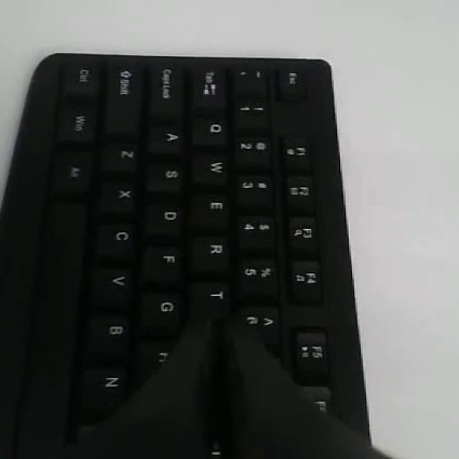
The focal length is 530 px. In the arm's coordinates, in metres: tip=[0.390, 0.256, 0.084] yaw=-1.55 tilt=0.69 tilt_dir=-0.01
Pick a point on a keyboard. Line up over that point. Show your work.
Keyboard: at (174, 194)
Where the gripper would land: (201, 399)
Error right in the image ≈ -0.013 m
Error up in the image ≈ 0.079 m
Image right, in the arm's axes = (cos(yaw), sin(yaw)) = (cos(-1.55), sin(-1.55)) = (0.021, -1.000)
Image up, in the arm's axes = (-sin(yaw), cos(yaw)) = (1.000, 0.021)
Move = error right × image right + error up × image up = -0.013 × (0.021, -1.000) + 0.079 × (1.000, 0.021) = (0.079, 0.015) m
New position = tip + move = (0.390, 0.256) + (0.079, 0.015) = (0.469, 0.271) m
Length of the move = √(0.079² + 0.015²) = 0.080 m
Lined up before moving (within 0.02 m)? 0.080 ≥ 0.02, so no
